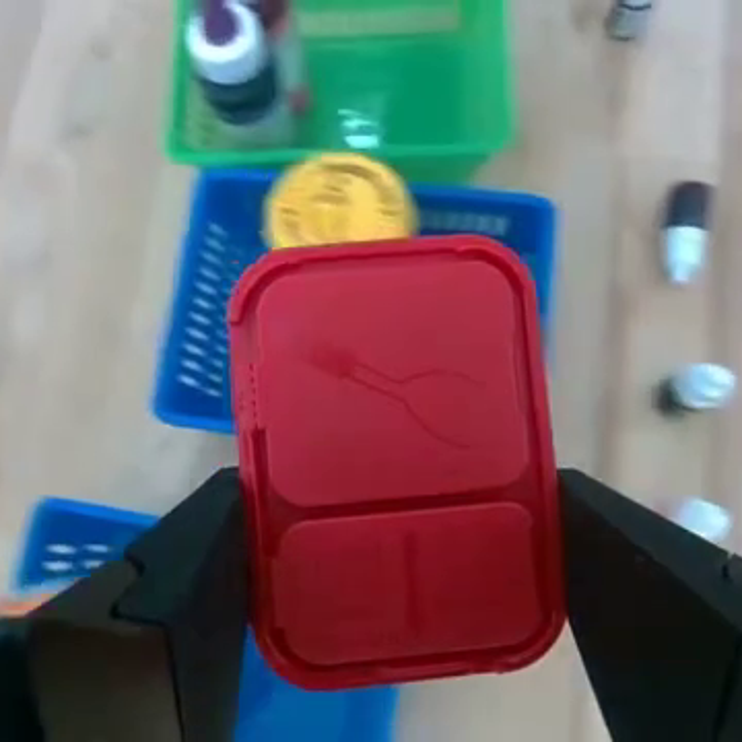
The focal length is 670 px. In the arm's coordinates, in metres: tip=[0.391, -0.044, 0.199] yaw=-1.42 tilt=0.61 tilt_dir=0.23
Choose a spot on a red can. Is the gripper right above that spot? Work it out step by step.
Red can: pixel (396, 454)
Spot straight below the gripper: (405, 494)
Gap right in the image ≈ -0.001 m
Gap up in the image ≈ 0.004 m
Image right, in the arm's axes = (cos(yaw), sin(yaw)) = (cos(-1.42), sin(-1.42)) = (0.150, -0.989)
Image up, in the arm's axes = (-sin(yaw), cos(yaw)) = (0.989, 0.150)
Move = gap right × image right + gap up × image up = -0.001 × (0.150, -0.989) + 0.004 × (0.989, 0.150) = (0.004, 0.002) m
Target = tip + move = (0.391, -0.044) + (0.004, 0.002) = (0.395, -0.042) m
Length of the move = √(0.004² + 0.002²) = 0.004 m
Lined up (within 0.02 m)? 0.004 < 0.02, so yes
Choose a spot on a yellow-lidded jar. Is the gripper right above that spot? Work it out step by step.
Yellow-lidded jar: pixel (339, 203)
Spot straight below the gripper: (405, 494)
Gap right in the image ≈ -0.017 m
Gap up in the image ≈ 0.104 m
Image right, in the arm's axes = (cos(yaw), sin(yaw)) = (cos(-1.42), sin(-1.42)) = (0.150, -0.989)
Image up, in the arm's axes = (-sin(yaw), cos(yaw)) = (0.989, 0.150)
Move = gap right × image right + gap up × image up = -0.017 × (0.150, -0.989) + 0.104 × (0.989, 0.150) = (0.100, 0.032) m
Target = tip + move = (0.391, -0.044) + (0.100, 0.032) = (0.491, -0.012) m
Length of the move = √(0.100² + 0.032²) = 0.105 m
Lined up (within 0.02 m)? 0.105 ≥ 0.02, so no
